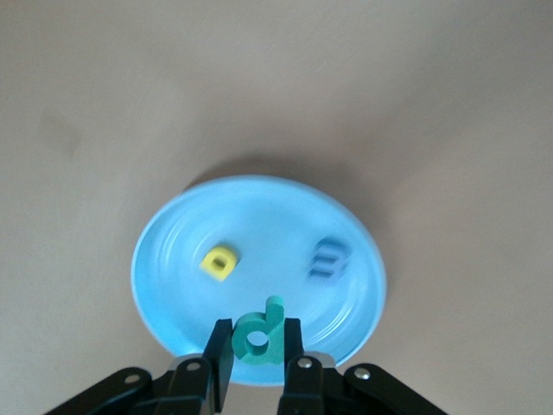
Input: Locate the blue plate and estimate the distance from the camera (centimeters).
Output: (x=276, y=217), 25.4 centimetres
